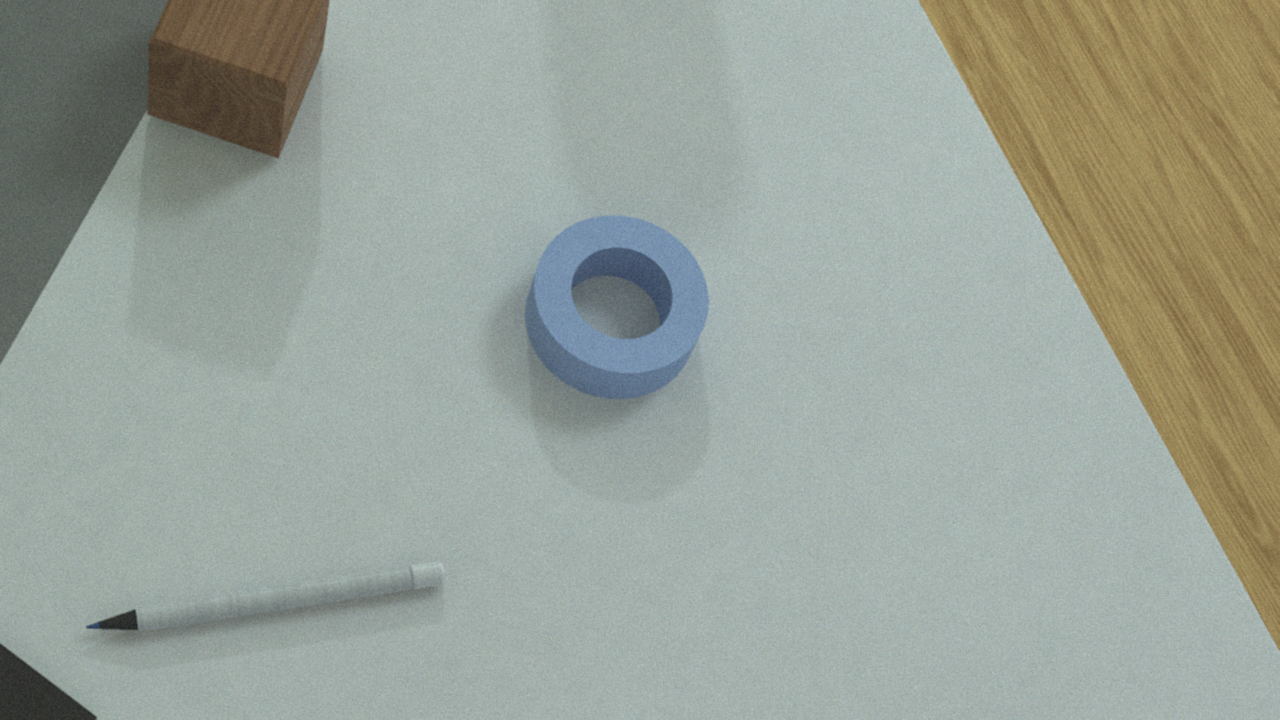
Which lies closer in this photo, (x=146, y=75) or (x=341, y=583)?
(x=341, y=583)

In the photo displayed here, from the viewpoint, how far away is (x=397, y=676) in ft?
2.189

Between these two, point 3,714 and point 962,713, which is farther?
point 962,713

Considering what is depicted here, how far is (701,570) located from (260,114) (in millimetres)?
195

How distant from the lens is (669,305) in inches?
28.43

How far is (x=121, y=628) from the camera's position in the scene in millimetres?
653

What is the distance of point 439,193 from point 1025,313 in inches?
7.75

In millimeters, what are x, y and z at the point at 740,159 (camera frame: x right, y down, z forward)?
(33, -67, 768)

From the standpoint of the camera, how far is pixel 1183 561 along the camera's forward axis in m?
0.735

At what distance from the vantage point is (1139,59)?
1748 millimetres

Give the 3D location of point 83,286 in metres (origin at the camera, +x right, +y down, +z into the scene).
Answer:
(-0.169, -0.022, 0.701)

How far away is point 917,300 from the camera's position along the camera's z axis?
0.758m

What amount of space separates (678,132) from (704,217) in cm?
3.3

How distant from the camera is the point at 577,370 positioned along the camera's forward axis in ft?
2.325

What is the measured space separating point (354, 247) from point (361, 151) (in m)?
0.035

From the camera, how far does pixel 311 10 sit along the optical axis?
70.8 cm

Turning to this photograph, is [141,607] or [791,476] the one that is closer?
[141,607]

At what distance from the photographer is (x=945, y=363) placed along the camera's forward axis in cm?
74.9

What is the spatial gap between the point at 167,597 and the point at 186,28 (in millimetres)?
171

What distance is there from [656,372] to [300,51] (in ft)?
0.479

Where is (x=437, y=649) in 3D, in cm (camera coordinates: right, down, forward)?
(-5.9, 8.4, 67.3)
